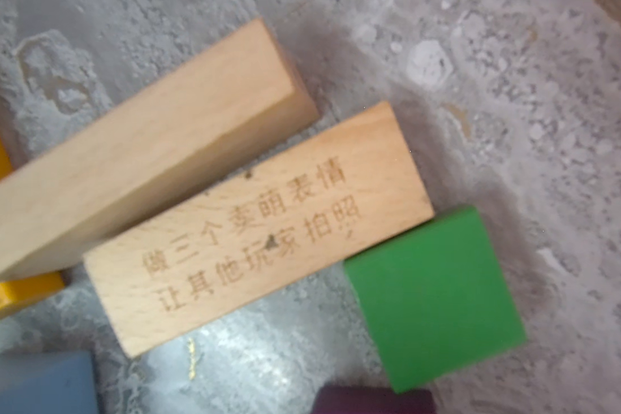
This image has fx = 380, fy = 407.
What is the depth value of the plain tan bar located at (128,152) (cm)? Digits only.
7.2

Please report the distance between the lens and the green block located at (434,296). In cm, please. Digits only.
8.0

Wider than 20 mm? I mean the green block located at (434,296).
Yes

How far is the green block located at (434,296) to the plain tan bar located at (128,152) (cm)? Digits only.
6.5

